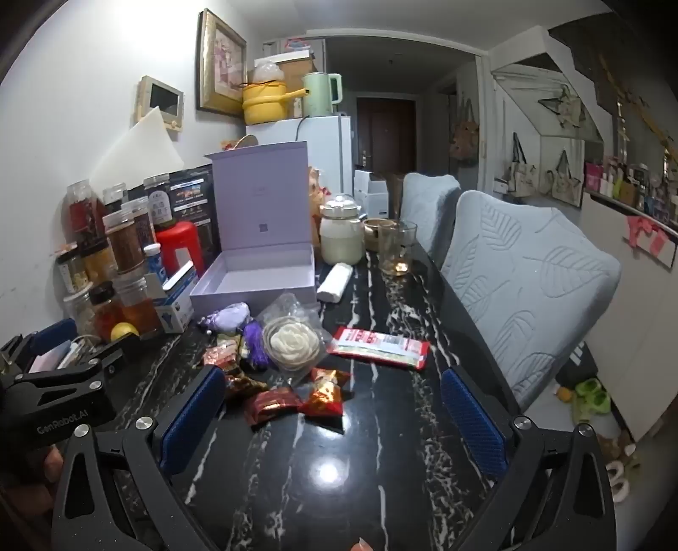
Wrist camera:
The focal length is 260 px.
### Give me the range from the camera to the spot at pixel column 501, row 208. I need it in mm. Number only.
455

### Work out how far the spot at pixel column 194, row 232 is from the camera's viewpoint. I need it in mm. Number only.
479

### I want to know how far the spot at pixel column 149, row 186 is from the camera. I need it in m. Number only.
0.393

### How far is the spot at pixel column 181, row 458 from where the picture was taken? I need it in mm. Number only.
63

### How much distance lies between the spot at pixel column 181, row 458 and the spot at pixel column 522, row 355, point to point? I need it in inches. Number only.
16.6

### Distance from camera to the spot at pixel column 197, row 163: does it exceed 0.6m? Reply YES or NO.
YES.

